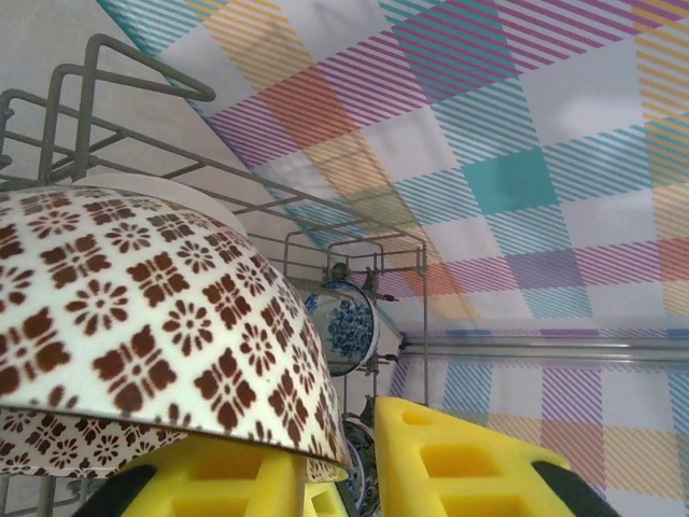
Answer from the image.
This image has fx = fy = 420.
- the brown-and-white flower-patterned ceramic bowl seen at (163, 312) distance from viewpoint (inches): 2.5
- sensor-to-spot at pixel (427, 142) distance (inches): 18.6
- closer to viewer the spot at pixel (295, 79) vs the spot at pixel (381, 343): spot at pixel (295, 79)
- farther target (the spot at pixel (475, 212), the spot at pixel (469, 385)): spot at pixel (469, 385)
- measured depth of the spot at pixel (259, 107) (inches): 19.5
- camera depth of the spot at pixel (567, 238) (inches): 20.9
